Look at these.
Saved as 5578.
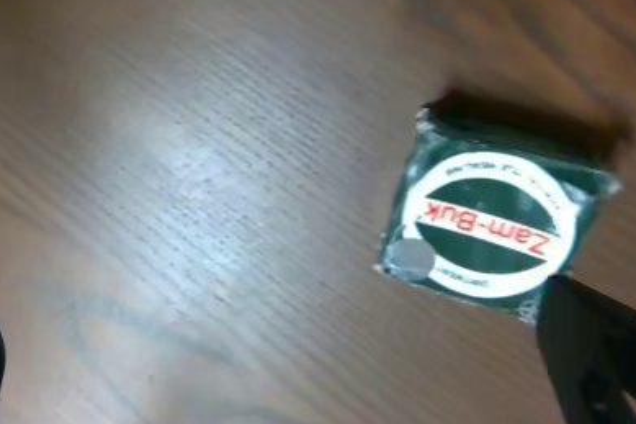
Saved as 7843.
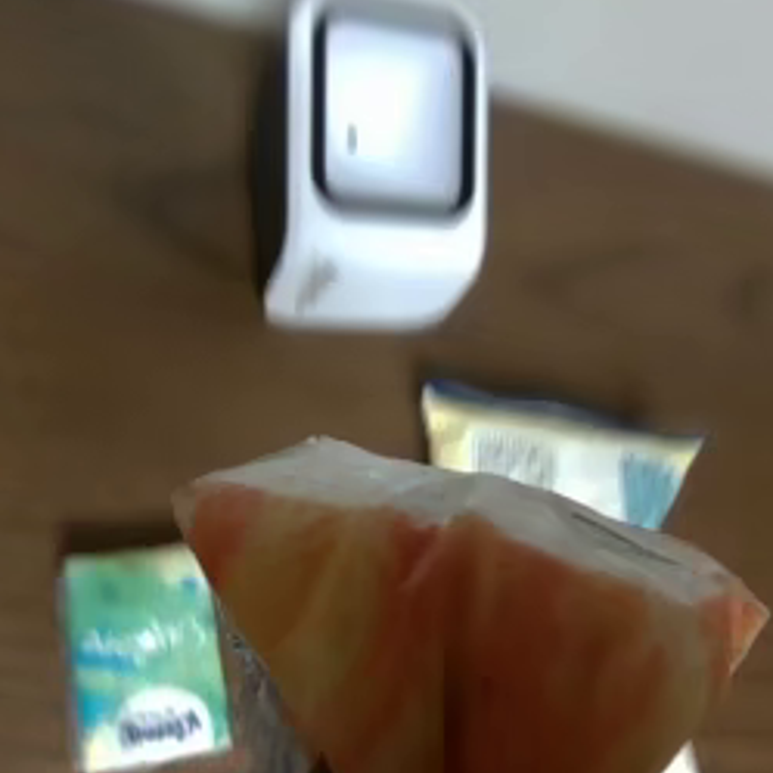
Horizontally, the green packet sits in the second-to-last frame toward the right.
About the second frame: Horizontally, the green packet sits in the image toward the left.
